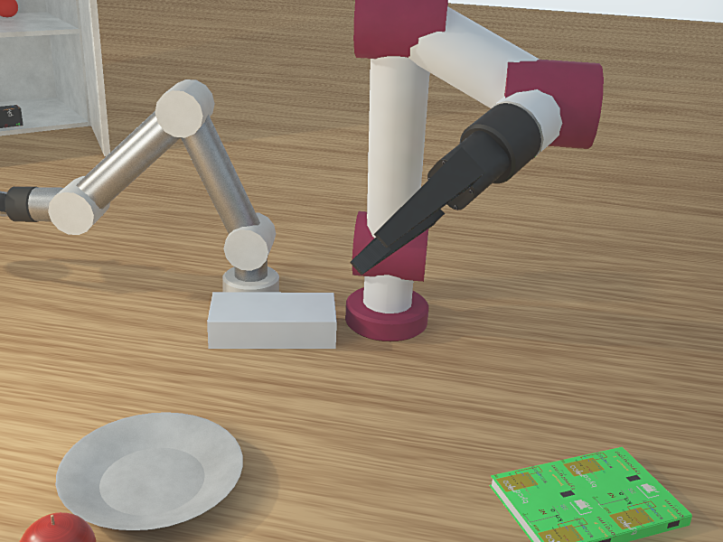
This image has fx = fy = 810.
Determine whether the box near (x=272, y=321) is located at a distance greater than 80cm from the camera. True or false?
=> true
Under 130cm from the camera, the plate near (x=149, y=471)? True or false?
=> true
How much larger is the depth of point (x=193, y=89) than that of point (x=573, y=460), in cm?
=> ~22.5cm
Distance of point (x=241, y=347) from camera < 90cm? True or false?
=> false
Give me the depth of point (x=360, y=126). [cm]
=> ~225.4cm
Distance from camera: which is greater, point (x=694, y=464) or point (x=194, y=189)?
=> point (x=194, y=189)
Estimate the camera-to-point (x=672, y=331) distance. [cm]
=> ~125.0cm
